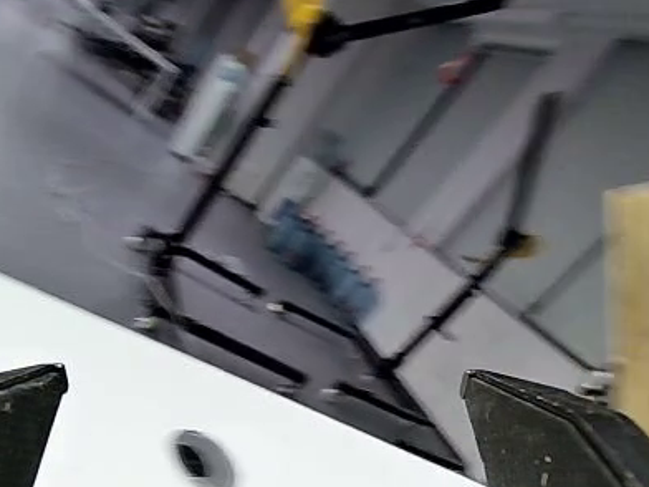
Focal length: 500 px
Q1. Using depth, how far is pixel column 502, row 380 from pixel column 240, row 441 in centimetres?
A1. 33.4cm

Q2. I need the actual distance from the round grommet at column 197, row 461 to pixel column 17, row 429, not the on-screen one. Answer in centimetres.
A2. 28.0cm

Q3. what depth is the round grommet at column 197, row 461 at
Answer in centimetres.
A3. 32.2cm

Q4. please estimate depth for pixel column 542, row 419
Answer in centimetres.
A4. 7.1cm

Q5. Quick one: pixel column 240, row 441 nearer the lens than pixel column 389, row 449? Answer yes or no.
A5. yes

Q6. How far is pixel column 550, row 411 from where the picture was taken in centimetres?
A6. 7.0cm

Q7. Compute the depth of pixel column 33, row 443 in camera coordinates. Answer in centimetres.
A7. 7.8cm

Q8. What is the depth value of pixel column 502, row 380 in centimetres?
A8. 8.6cm

